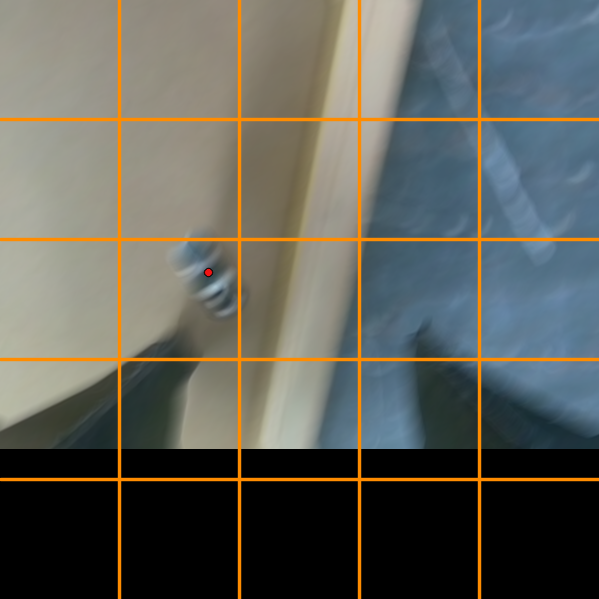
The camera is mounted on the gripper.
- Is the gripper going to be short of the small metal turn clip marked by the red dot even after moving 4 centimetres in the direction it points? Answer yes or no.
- no
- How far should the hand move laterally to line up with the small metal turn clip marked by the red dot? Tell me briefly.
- Just about 2.3 centimetres to the left.
